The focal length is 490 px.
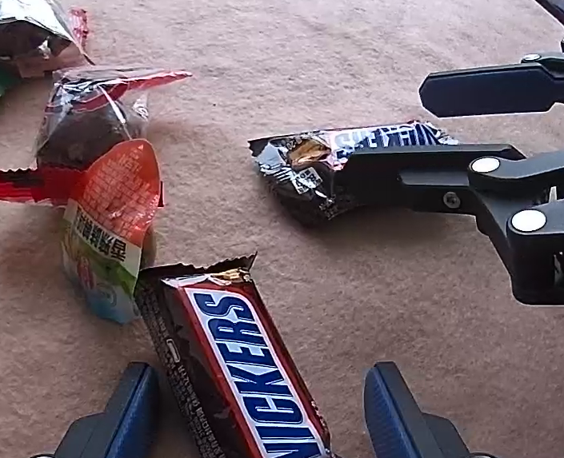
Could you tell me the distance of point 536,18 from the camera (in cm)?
38.6

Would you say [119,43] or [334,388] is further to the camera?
[119,43]

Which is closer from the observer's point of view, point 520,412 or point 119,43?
point 520,412

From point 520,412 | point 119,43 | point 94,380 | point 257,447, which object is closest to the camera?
point 257,447

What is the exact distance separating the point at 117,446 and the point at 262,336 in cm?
4.4

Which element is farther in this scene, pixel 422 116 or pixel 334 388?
pixel 422 116

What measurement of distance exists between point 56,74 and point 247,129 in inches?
3.01

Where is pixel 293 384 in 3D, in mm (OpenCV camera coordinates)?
(3, 36, 110)

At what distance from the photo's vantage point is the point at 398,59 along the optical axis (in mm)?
259

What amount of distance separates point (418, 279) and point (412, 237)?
18 millimetres

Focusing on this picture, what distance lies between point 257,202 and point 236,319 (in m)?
0.060

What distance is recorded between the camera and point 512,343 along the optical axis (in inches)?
6.02

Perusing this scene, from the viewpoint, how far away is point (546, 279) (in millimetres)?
88

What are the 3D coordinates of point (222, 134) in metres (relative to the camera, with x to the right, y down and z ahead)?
(-0.022, -0.036, 0.184)

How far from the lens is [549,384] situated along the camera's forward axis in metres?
0.146

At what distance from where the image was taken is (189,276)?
0.117 meters

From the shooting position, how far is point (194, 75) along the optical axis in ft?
0.688

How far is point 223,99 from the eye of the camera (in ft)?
0.660

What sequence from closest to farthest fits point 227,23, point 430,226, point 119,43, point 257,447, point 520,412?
point 257,447 → point 520,412 → point 430,226 → point 119,43 → point 227,23

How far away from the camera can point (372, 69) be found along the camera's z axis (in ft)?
0.805

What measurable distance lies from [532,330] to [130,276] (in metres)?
0.137

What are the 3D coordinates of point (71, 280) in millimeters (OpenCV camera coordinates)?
(-60, 15, 132)

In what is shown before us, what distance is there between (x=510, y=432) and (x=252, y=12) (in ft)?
0.784
